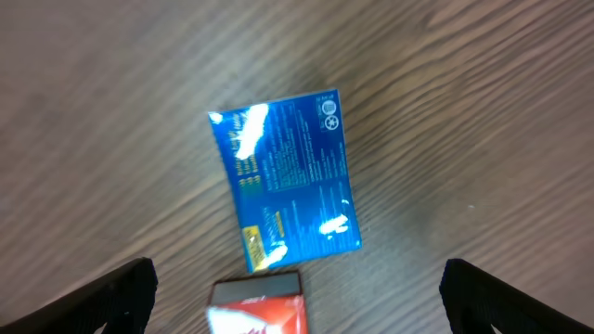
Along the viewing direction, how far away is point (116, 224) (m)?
0.229m.
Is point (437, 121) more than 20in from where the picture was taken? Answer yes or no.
no
